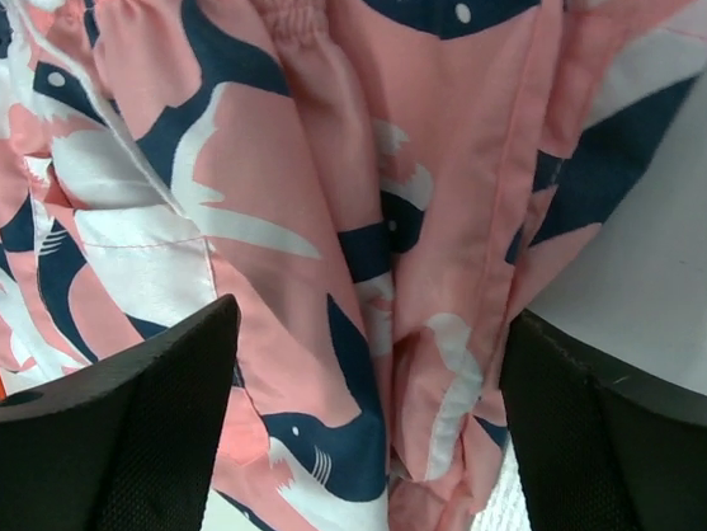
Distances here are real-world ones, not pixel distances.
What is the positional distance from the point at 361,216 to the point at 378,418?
6.1 centimetres

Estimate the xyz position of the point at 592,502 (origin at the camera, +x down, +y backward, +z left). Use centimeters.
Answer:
(4.3, -8.6, -4.3)

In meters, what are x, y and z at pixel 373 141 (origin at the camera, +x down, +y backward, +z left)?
(-0.034, -0.138, -0.005)

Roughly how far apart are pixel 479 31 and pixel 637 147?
0.155 feet

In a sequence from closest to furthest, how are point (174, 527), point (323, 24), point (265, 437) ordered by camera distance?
point (174, 527), point (323, 24), point (265, 437)

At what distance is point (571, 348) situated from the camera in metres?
0.10

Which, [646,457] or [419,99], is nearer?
[646,457]

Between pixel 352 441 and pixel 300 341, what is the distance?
0.120 feet

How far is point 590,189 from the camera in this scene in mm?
122

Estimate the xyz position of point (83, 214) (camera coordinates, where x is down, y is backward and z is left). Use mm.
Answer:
(-19, -178, 97)

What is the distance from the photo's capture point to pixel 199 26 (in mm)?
128

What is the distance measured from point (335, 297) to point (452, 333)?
0.112 ft

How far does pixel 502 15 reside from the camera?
11.2 centimetres

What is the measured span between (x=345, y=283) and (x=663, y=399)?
8.5 cm

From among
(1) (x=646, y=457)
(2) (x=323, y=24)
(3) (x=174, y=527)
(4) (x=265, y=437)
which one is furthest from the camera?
(4) (x=265, y=437)

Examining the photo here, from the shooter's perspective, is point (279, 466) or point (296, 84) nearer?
point (296, 84)

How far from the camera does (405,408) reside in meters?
0.15

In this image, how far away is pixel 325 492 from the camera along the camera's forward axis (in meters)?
0.17

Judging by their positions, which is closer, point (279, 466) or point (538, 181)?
point (538, 181)

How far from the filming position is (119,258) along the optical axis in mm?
177

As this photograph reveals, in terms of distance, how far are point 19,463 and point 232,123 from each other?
0.302 ft

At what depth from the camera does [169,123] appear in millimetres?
134

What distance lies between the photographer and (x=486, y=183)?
0.12 meters
